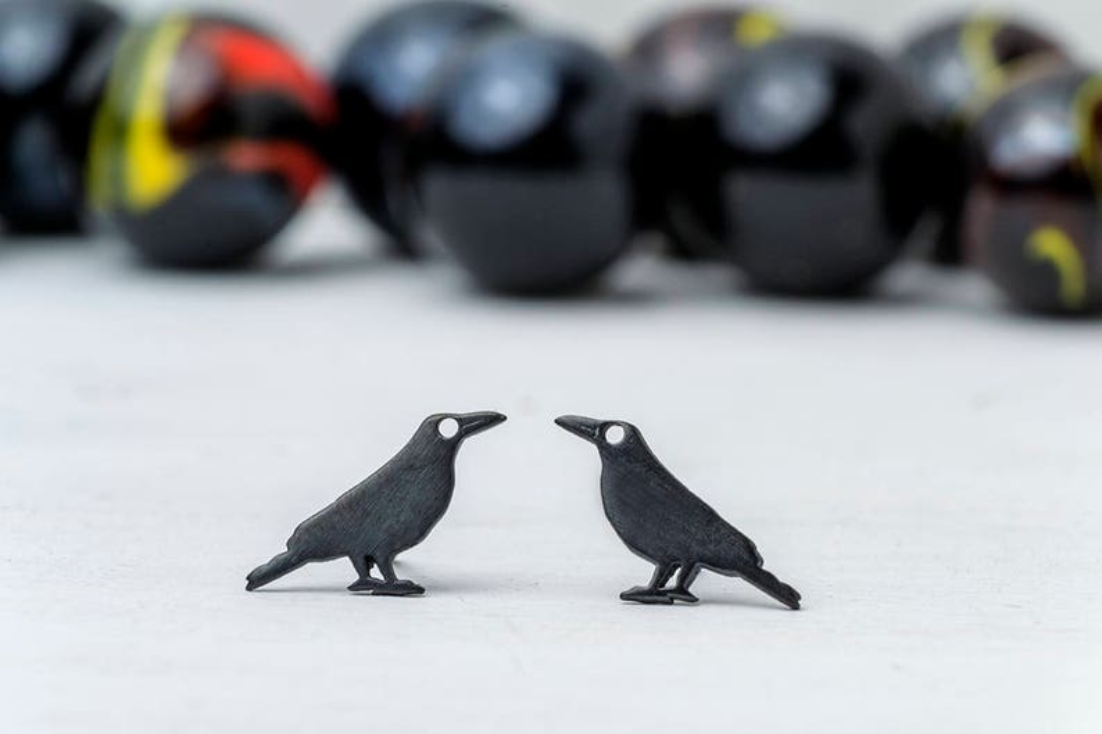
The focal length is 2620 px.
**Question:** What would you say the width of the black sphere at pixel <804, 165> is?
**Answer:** approximately 17mm

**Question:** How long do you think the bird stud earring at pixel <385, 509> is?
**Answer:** approximately 13mm

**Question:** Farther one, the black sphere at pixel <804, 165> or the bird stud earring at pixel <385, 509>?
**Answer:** the black sphere

